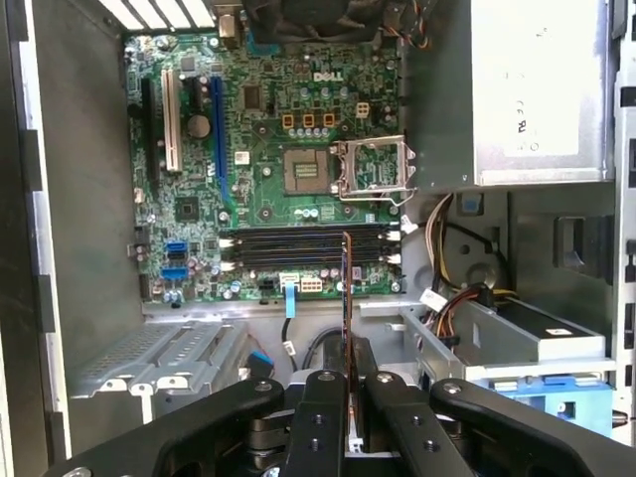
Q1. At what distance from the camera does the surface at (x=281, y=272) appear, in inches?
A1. 14.4 in or so.

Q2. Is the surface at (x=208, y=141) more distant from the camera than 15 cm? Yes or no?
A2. yes

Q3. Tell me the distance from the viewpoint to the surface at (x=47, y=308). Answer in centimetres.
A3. 21.2 cm from the camera.

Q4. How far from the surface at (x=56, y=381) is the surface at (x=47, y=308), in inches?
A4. Somewhere around 1.6 in.

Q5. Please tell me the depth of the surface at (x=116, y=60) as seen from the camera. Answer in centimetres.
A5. I'd say 34.1 cm.

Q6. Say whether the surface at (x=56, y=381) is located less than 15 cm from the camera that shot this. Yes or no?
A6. no

